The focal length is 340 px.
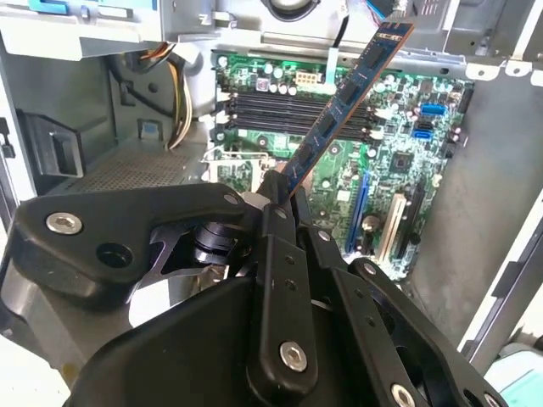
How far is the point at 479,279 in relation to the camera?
0.287 metres

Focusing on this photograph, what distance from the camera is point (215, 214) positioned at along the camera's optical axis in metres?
0.105

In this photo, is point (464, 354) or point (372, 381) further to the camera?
point (464, 354)

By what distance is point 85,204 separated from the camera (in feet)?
0.254

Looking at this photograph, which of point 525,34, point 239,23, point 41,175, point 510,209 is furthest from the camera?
point 239,23

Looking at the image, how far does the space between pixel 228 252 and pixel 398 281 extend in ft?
1.210

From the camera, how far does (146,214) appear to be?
0.283 feet

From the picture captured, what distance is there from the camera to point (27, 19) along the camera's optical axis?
0.551 ft

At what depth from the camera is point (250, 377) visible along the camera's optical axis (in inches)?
2.44

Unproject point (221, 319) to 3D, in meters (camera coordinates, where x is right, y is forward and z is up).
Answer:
(-0.011, 0.072, -0.025)

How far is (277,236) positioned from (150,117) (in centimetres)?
29.0

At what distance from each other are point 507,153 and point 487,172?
1.03 inches

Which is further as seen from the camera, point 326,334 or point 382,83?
point 382,83

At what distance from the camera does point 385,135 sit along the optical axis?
13.34 inches

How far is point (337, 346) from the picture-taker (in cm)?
7.9

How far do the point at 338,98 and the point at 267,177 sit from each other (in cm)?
4.7

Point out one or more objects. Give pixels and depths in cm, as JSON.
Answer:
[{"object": "ram", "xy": [339, 97], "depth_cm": 14.7}]

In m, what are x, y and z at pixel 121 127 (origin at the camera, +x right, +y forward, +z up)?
(-0.158, 0.354, 0.080)
